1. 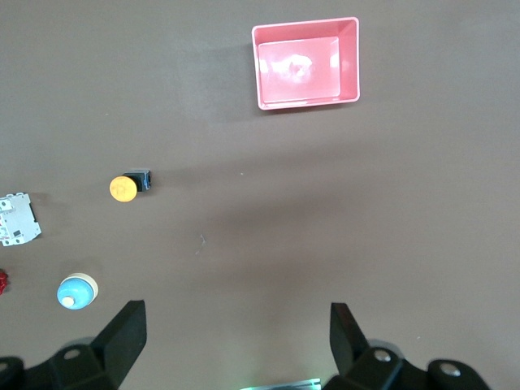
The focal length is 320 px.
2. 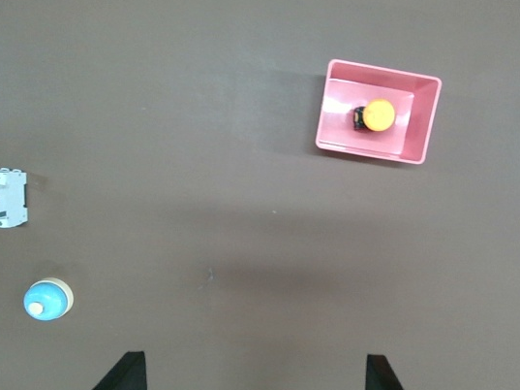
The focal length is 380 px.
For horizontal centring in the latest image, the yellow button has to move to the left.
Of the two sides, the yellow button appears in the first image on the left.
